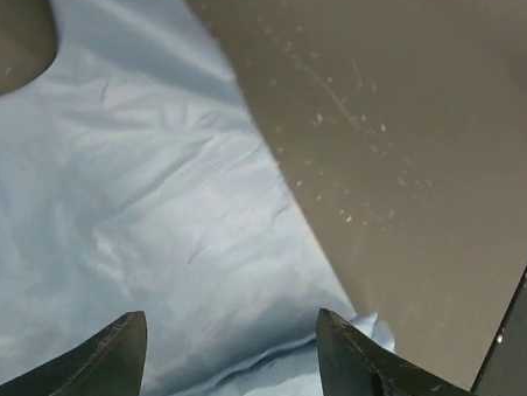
Input: Would the tool's pointing direction hit within 1.4 inches of the trash bags at 58,219?
Output: Nope.
Input: If the gripper moves 1.8 inches in the direction it points, is it still short of the trash bags at 58,219, or not?
Output: Yep.
